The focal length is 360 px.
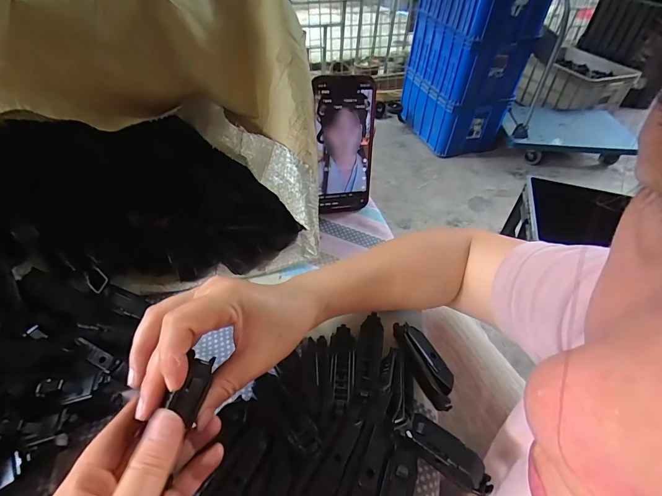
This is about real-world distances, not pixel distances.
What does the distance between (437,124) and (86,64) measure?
224.8cm

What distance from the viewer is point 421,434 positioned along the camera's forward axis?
0.859 ft

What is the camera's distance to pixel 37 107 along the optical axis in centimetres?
30.8

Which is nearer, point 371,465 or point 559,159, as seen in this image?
point 371,465

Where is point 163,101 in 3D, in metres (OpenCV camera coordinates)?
(-0.181, -0.158, 0.385)

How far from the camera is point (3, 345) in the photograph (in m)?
0.270

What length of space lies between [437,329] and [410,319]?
94mm

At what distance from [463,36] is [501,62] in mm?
276

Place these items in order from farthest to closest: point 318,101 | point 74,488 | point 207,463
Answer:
point 318,101, point 207,463, point 74,488

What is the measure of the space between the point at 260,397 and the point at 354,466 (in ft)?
0.277

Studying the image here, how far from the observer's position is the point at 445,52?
1988 millimetres

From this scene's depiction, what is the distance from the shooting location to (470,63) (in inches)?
74.92

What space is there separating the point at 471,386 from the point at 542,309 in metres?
0.183

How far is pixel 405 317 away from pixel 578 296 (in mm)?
146

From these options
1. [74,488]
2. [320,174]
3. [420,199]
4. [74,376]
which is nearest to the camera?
[74,488]

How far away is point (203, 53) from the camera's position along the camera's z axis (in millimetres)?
360

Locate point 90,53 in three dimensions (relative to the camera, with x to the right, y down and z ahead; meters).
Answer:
(-0.209, -0.169, 0.310)

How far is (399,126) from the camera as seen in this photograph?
2.538 meters

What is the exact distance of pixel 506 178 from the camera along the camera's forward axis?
206.6cm

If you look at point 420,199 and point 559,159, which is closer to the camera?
point 420,199

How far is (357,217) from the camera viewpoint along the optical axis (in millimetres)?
463

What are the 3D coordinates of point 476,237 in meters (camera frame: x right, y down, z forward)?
(0.147, -0.010, 0.359)

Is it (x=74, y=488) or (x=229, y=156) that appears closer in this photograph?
(x=74, y=488)
